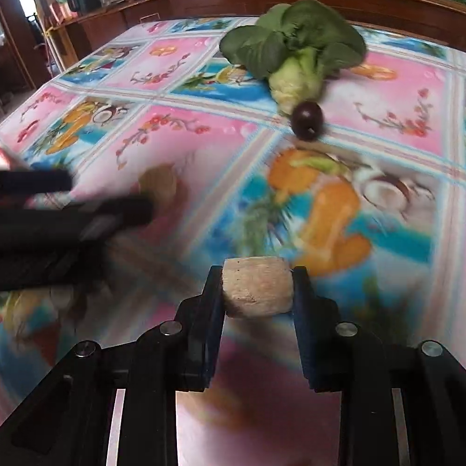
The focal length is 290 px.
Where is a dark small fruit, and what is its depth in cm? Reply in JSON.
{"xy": [307, 118], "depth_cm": 18.9}
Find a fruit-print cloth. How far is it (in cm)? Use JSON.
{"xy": [437, 209], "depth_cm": 15.4}
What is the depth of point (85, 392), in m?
0.044
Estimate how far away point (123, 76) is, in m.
0.339
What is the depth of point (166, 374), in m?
0.057
